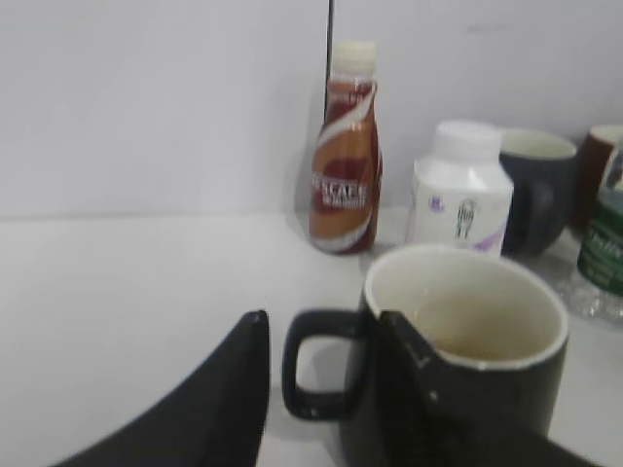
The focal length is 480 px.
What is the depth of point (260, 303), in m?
0.325
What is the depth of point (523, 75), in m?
0.447
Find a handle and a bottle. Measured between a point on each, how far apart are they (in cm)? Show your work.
Handle: pixel (541, 194), depth ≈ 35.2 cm
Bottle: pixel (347, 169), depth ≈ 35.5 cm
Offset in the image plane ≈ 14.3 cm
Depth offset = 35.5 - 35.2 = 0.3 cm
Distance = √(offset in the image plane² + depth offset²) = √(14.3² + 0.3²) = 14.3 cm
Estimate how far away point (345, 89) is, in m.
0.345
